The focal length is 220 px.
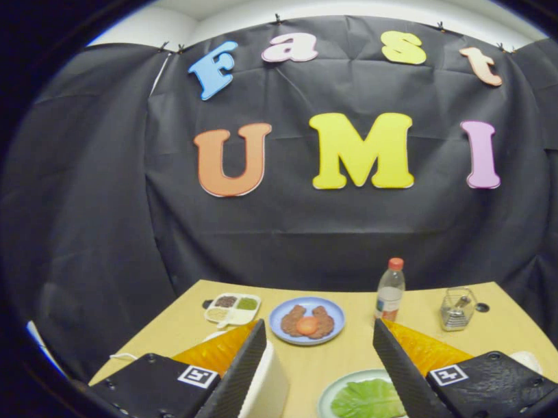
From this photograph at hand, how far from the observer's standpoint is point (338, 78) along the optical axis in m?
0.68

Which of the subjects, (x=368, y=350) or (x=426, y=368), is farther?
(x=368, y=350)

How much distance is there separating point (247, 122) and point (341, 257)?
711 millimetres

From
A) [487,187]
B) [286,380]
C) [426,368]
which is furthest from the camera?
[487,187]

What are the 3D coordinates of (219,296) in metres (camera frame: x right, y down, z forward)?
(-0.214, 0.328, 0.672)

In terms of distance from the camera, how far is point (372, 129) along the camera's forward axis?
2.260 feet

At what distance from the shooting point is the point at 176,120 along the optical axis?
87.4 centimetres

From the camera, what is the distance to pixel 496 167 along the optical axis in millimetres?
528

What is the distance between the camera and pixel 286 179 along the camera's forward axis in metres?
0.81

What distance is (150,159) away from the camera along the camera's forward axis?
2.960 ft

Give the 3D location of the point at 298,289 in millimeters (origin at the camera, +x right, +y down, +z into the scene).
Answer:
(72, 377, 845)

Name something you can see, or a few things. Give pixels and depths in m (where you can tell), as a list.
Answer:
- small glass holder [456,309]
- pale round plate [329,414]
- yellow table [350,360]: 0.362 m
- white toaster [265,394]
- red cap [396,264]: 0.412 m
- blue plate [283,313]: 0.563 m

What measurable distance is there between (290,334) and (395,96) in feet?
3.13

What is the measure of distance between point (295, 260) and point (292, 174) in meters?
0.38

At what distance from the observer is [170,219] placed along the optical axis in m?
0.93

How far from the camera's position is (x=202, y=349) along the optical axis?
0.304 feet

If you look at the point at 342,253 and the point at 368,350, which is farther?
the point at 342,253

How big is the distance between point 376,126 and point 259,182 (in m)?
0.49
